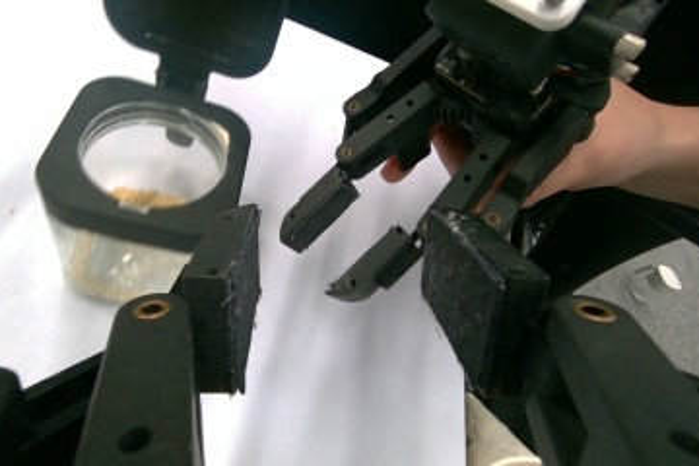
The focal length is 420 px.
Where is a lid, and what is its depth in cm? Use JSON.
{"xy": [208, 33], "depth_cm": 18.2}
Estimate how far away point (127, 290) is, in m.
0.20
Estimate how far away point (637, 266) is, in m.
1.52
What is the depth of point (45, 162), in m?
0.15
